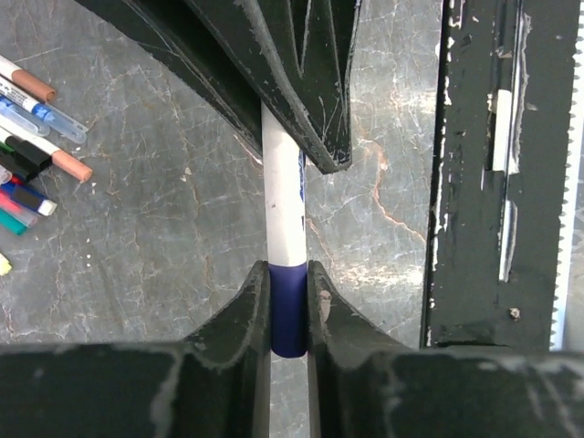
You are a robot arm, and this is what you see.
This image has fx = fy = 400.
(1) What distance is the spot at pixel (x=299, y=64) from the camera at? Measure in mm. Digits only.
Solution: 108
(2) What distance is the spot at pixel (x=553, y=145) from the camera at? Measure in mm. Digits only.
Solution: 342
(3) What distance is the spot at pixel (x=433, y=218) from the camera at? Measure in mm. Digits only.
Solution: 345
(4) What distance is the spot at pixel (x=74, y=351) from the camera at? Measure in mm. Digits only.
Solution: 34
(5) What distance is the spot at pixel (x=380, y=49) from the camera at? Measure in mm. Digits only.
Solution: 331
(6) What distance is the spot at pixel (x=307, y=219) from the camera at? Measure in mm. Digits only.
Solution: 340
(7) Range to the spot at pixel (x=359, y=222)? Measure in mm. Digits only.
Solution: 342
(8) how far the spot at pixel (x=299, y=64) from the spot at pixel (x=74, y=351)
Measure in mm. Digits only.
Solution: 94
